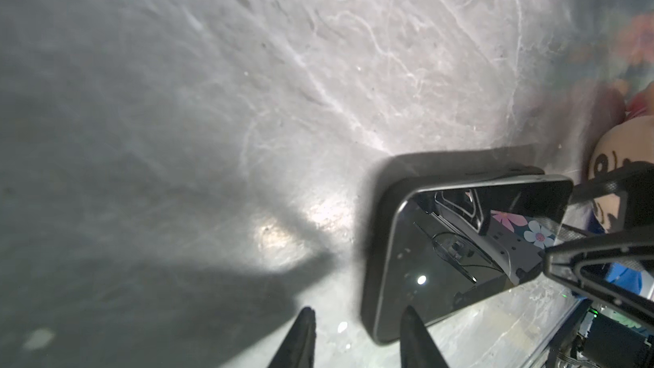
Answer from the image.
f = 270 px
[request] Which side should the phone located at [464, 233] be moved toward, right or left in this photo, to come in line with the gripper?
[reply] left
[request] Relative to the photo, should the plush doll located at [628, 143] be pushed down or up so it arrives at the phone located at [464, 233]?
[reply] down
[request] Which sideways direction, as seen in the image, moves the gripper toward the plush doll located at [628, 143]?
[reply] right
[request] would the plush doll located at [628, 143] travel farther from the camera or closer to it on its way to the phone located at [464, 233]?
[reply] closer
